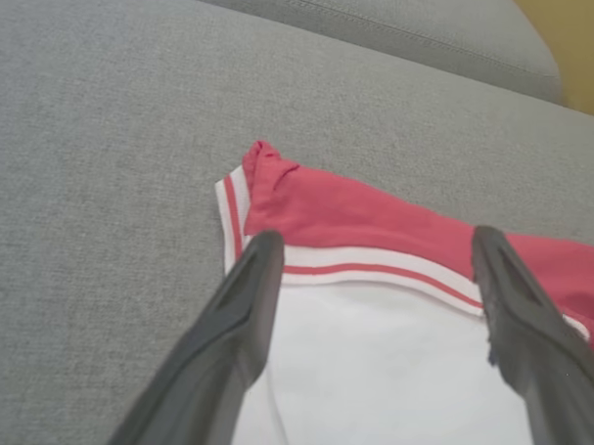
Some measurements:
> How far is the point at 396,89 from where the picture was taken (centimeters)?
36.1 cm
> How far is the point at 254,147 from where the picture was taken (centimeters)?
24.0 cm
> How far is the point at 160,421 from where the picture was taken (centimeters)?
6.6 cm
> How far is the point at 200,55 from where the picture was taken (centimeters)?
31.7 cm
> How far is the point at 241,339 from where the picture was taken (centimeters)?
8.1 cm
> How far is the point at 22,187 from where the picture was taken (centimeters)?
21.4 cm
